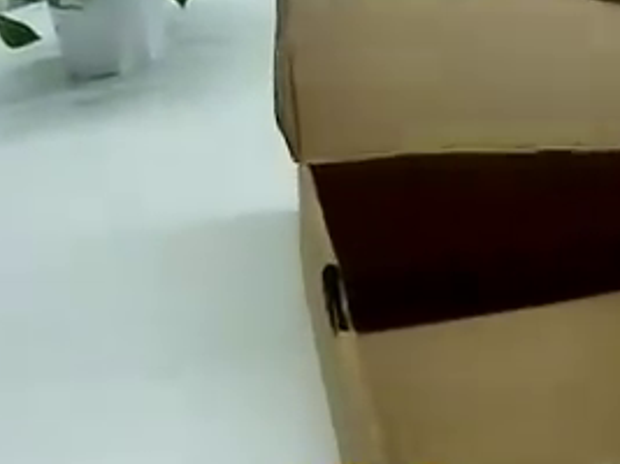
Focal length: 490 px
Operator: Tell me which of pixel [159, 270] and pixel [518, 460] sits nearer to the lens.
Robot: Pixel [518, 460].
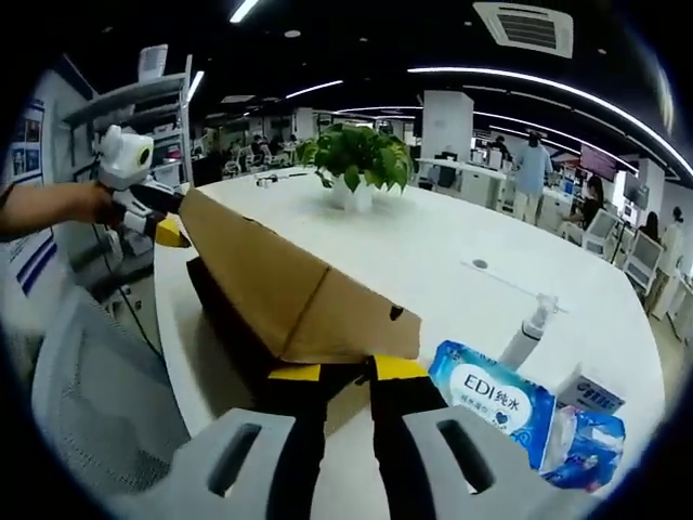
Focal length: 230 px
Operator: Tell me which of pixel [282, 374] and pixel [358, 111] sits nearer to the lens.
Robot: Pixel [282, 374].
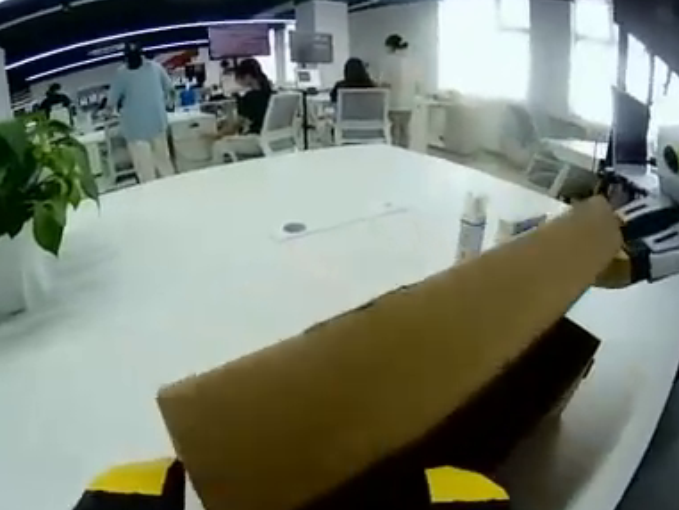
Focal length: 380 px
Operator: Tell me which of pixel [273, 120] and pixel [250, 493] sits nearer to the lens.
Robot: Pixel [250, 493].
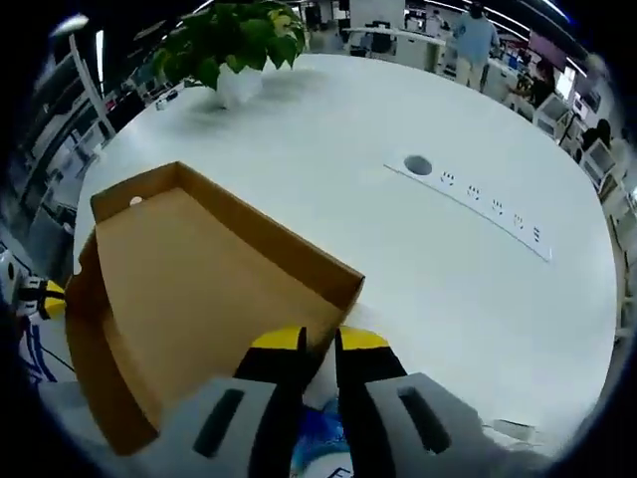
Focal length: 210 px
Operator: Tell me which of pixel [377, 267] and pixel [490, 158] sits nearer to the lens.
Robot: Pixel [377, 267].
